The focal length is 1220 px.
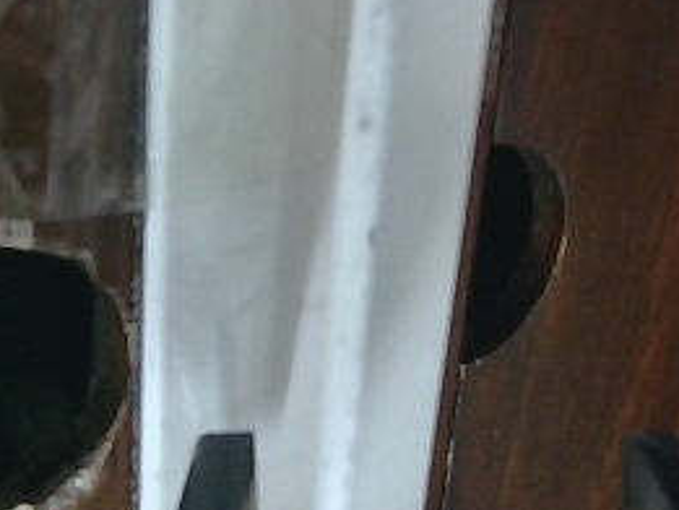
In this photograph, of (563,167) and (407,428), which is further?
(563,167)

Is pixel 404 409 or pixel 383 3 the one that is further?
pixel 404 409

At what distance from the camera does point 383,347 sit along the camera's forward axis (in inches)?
5.15

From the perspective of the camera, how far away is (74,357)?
0.16 m

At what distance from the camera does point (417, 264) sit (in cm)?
12.8

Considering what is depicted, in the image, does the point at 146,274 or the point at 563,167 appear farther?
the point at 563,167

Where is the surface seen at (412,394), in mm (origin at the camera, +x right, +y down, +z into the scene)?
(8, 15, 136)

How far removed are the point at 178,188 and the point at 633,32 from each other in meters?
0.08

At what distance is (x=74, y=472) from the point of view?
0.522 ft

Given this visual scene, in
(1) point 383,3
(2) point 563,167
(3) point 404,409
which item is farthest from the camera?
(2) point 563,167

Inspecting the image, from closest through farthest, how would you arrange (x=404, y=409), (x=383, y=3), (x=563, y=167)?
1. (x=383, y=3)
2. (x=404, y=409)
3. (x=563, y=167)

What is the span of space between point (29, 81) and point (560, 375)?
116mm

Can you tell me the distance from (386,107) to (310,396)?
0.06 m

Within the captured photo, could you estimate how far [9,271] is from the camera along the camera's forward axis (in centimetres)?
14.8

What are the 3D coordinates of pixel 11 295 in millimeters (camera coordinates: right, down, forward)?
(-40, 5, 150)

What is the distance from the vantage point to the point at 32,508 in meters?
0.16

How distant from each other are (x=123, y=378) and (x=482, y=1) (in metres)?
0.07

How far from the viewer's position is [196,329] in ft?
0.50

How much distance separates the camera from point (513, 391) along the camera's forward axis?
207mm

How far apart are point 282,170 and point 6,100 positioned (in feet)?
0.11

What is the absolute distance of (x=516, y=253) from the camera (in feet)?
0.66

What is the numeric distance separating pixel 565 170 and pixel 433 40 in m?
0.08

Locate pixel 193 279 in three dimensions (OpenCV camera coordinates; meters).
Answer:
(-0.018, 0.003, 0.149)
